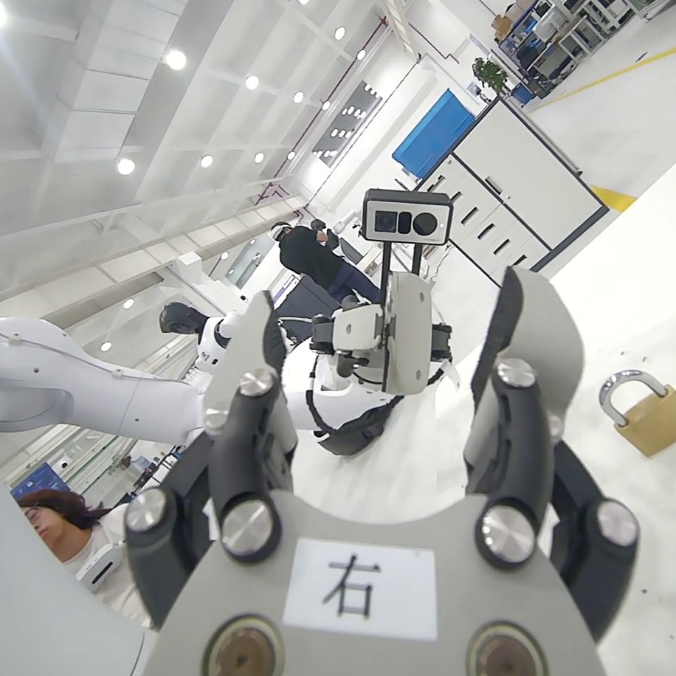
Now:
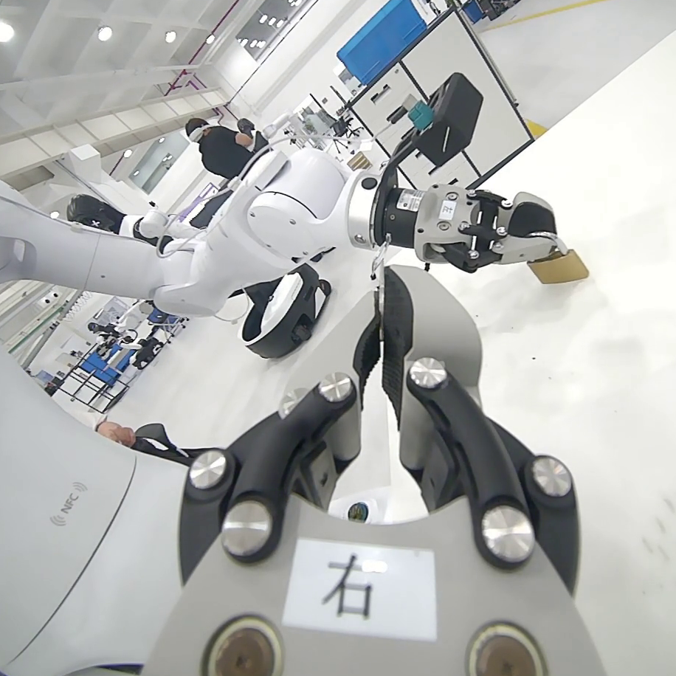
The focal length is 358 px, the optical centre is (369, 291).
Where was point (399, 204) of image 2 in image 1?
moved
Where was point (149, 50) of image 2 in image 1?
[242, 170]
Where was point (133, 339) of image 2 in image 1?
hidden
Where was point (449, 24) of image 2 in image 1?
[497, 112]
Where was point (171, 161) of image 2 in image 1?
[260, 259]
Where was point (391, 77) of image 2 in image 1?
[445, 168]
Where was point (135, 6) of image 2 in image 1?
[227, 138]
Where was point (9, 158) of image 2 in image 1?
[128, 267]
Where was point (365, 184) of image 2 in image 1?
moved
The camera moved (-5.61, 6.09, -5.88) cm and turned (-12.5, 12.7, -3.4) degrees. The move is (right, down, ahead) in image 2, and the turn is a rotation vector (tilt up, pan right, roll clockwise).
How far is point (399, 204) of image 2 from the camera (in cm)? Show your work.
Match in image 1: it moved, so can't triangulate
Estimated depth ~ 32.6 cm
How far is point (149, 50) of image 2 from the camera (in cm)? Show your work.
Match in image 1: (242, 170)
Lens distortion: too large to triangulate
Estimated depth ~ 463.2 cm
